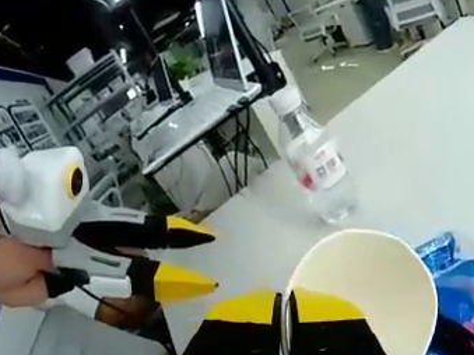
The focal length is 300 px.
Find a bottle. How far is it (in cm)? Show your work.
Position in the image: (311, 151)
Opposite edges: (292, 164), (334, 143)
Span in pixels = sqrt((334 - 292)**2 + (164 - 143)**2) = 47 px
Actual span ~ 5.2 cm
Distance from the camera = focal length * actual span / span in pixels = 300 * 5.2 / 47 = 33.2 cm
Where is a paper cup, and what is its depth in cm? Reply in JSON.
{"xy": [364, 267], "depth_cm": 11.6}
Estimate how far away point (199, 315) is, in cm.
33.3
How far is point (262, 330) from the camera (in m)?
0.075
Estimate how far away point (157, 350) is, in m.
0.289
